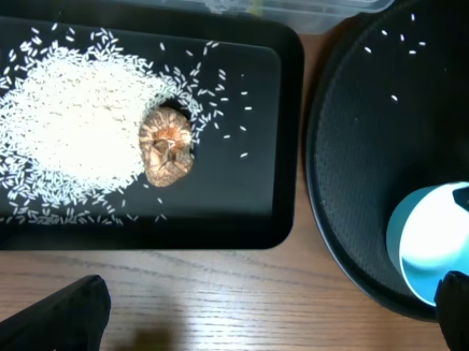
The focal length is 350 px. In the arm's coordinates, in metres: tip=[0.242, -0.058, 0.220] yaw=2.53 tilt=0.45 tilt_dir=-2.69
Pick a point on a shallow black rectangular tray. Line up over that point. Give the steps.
Shallow black rectangular tray: pixel (229, 205)
Where the gripper would land: (214, 188)
Gap right in the picture ≈ 0.014 m
Gap up in the picture ≈ -0.016 m
Picture right, in the arm's axes = (cos(yaw), sin(yaw)) = (cos(2.53), sin(2.53)) = (-0.819, 0.574)
Picture up, in the arm's axes = (-sin(yaw), cos(yaw)) = (-0.574, -0.819)
Move = gap right × picture right + gap up × picture up = 0.014 × (-0.819, 0.574) + (-0.016) × (-0.574, -0.819) = (-0.002, 0.021) m
Target = tip + move = (0.242, -0.058) + (-0.002, 0.021) = (0.240, -0.037) m
Length of the move = √((-0.002)² + 0.021²) = 0.021 m
Already lined up (within 0.02 m)? 0.021 ≥ 0.02, so no
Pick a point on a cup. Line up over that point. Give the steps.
Cup: pixel (439, 239)
Where the gripper would land: (214, 188)
Gap right in the picture ≈ 0.231 m
Gap up in the picture ≈ -0.056 m
Picture right, in the arm's axes = (cos(yaw), sin(yaw)) = (cos(2.53), sin(2.53)) = (-0.819, 0.574)
Picture up, in the arm's axes = (-sin(yaw), cos(yaw)) = (-0.574, -0.819)
Move = gap right × picture right + gap up × picture up = 0.231 × (-0.819, 0.574) + (-0.056) × (-0.574, -0.819) = (-0.157, 0.178) m
Target = tip + move = (0.242, -0.058) + (-0.157, 0.178) = (0.085, 0.120) m
Length of the move = √((-0.157)² + 0.178²) = 0.237 m
Already lined up (within 0.02 m)? 0.237 ≥ 0.02, so no
